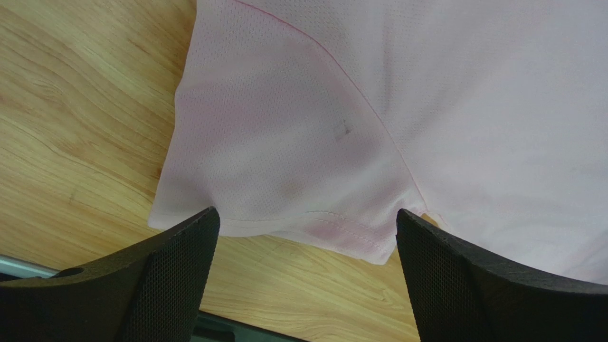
Give me the range from the camera to pixel <58, 61>. No need to be exact. Don't use digits.
Five inches.
Tell me the distance from the viewpoint to pixel <301, 264>. No need to be exact. Don't use digits.
Nine inches.
Which is the more distant of pixel <306, 271> and pixel <166, 270>?
Pixel <306, 271>.
Pixel <232, 140> is how far from the camera? No need to be exact. Don't use digits.
Six inches.
Can you tell me which is farther away, pixel <413, 272> or pixel <104, 226>?
Pixel <104, 226>.
